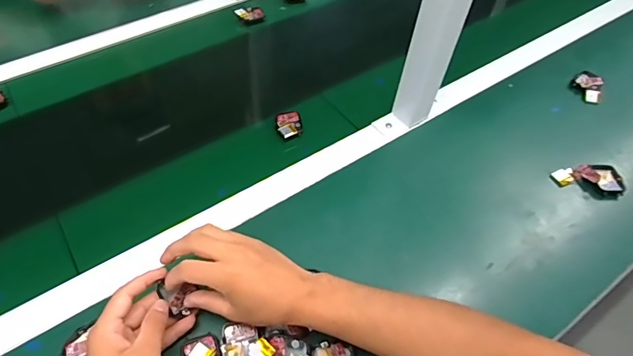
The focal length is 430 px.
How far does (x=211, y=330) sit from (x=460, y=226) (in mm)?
323

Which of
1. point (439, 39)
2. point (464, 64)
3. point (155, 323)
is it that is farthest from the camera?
point (464, 64)

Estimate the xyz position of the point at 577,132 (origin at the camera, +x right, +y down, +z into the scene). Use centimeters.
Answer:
(36.6, -6.6, 62.7)

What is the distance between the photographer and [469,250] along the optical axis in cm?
54.2

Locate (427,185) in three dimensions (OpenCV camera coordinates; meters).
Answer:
(0.143, 0.009, 0.568)

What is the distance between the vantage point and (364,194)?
586mm

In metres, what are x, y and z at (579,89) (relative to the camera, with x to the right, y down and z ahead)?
(0.401, -0.138, 0.679)

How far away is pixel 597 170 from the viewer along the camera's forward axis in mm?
586

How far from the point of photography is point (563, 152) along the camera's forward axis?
0.597m

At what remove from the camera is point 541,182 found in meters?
0.580

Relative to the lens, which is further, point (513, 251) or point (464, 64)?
point (464, 64)

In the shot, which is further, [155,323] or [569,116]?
[569,116]

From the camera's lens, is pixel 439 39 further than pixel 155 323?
Yes

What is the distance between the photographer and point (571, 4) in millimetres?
1169

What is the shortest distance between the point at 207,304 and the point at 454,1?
411mm

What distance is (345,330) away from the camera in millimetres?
399

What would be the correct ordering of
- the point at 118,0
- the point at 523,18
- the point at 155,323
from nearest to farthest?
1. the point at 155,323
2. the point at 118,0
3. the point at 523,18

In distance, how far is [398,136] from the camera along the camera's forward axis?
0.589 metres

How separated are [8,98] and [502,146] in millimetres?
725

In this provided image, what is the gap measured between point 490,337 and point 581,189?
0.950 ft

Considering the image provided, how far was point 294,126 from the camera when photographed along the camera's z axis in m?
0.608

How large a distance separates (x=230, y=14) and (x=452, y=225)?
20.77 inches

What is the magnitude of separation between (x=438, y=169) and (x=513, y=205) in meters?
0.098
